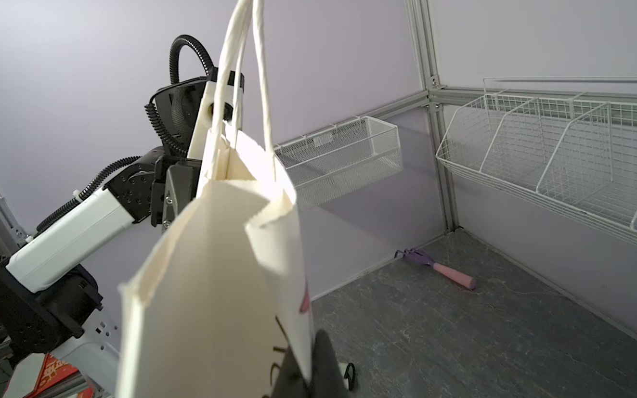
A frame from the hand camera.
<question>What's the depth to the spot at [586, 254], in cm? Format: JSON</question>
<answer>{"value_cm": 63.1}</answer>
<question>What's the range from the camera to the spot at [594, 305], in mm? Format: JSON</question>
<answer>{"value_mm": 657}</answer>
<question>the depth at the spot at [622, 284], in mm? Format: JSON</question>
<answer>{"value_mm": 588}</answer>
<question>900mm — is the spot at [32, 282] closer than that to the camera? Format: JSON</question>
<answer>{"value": true}</answer>
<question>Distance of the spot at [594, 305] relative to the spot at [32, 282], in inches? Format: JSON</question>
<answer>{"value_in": 36.1}</answer>
